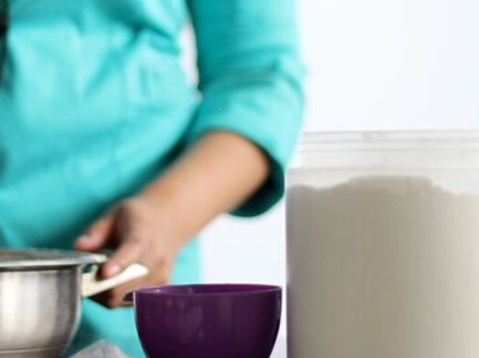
Prompt: The bowl handle — depth (meters)?
Response: 1.38m

Prompt: I need the length of the bowl rim at x=205, y=289. (in meters)
Response: 0.10m

